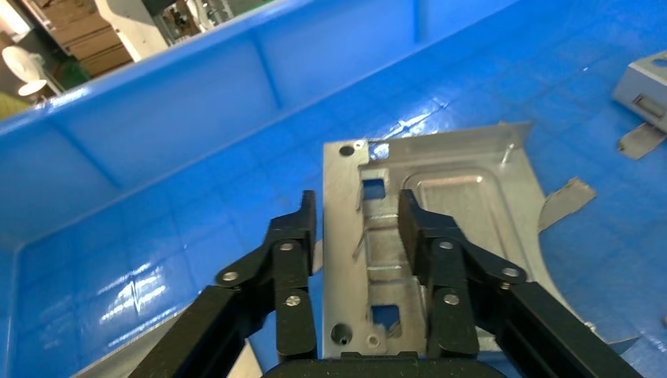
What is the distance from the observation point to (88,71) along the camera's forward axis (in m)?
2.206

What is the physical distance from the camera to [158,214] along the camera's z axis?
28.0cm

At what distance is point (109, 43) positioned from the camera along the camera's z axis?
7.054 feet

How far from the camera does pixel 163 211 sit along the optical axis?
281 millimetres

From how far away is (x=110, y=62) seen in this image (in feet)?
7.262

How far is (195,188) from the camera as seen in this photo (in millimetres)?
289

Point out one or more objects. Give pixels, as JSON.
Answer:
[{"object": "silver plate", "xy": [465, 213]}]
